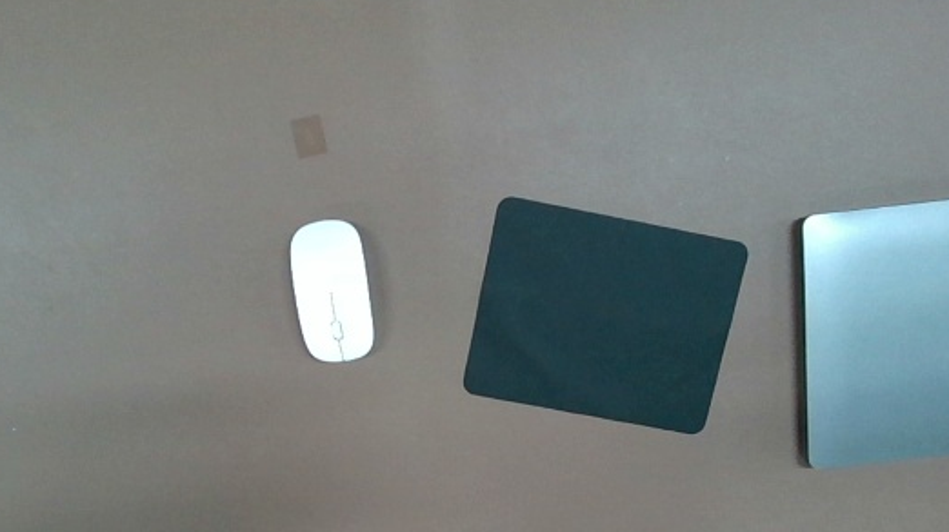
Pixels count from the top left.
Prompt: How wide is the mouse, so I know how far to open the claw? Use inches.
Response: Close to 2.3 inches.

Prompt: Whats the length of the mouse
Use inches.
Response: I'd put the mouse at 4.5 inches.

